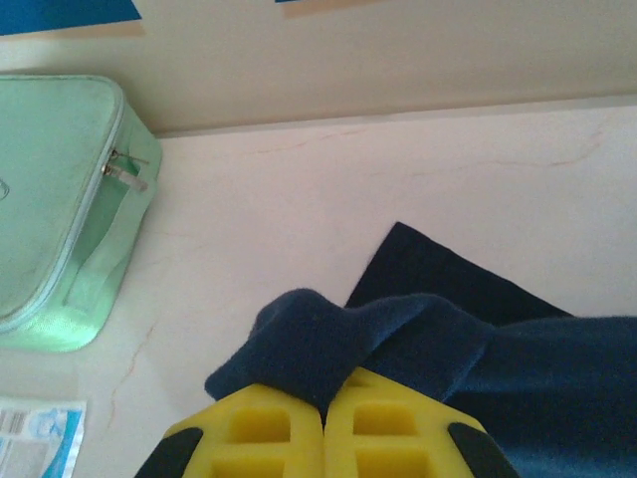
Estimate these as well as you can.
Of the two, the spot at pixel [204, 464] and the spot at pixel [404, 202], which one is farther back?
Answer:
The spot at pixel [404, 202]
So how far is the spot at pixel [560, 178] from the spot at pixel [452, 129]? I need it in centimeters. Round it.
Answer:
About 12 cm
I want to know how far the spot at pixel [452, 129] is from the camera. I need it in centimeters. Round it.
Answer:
About 42 cm
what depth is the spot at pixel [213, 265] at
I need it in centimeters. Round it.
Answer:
About 38 cm
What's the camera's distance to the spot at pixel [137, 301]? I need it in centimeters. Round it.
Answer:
About 38 cm
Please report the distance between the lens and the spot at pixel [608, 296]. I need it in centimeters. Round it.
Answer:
About 33 cm
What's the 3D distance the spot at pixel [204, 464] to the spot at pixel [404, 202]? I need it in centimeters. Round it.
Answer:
About 35 cm
